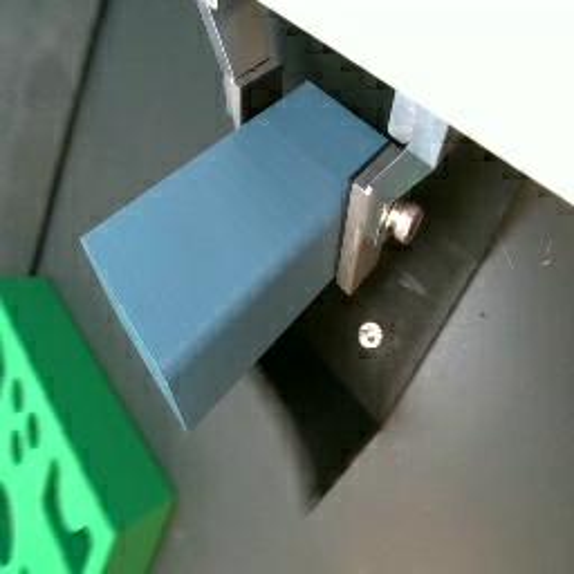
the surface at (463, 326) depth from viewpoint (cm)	16
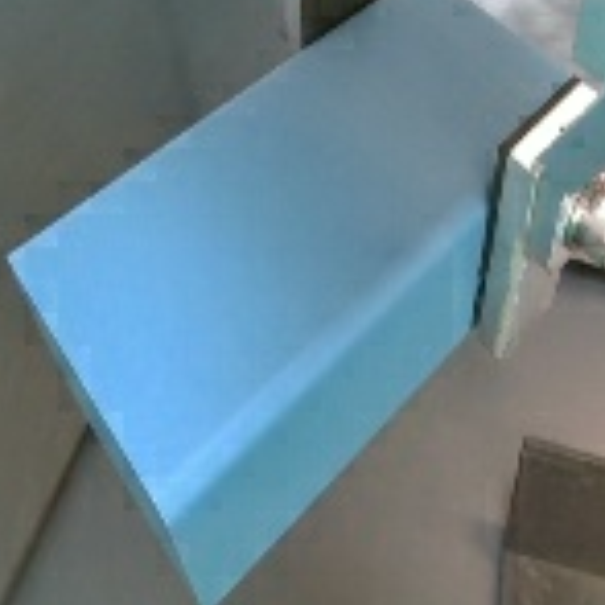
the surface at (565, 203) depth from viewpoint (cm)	11
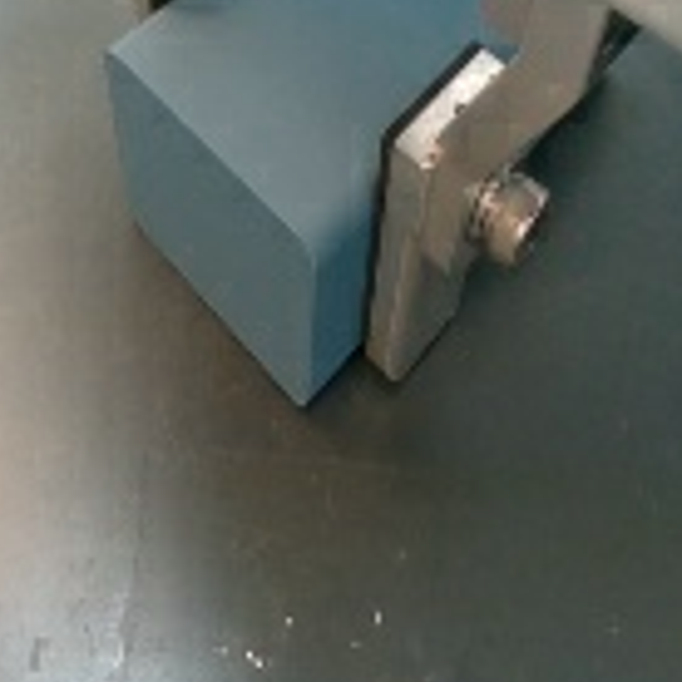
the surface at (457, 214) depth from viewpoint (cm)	11
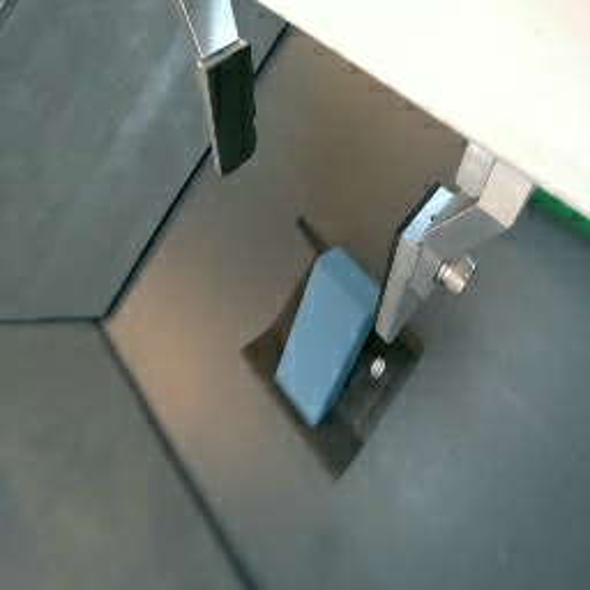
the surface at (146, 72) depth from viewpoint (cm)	38
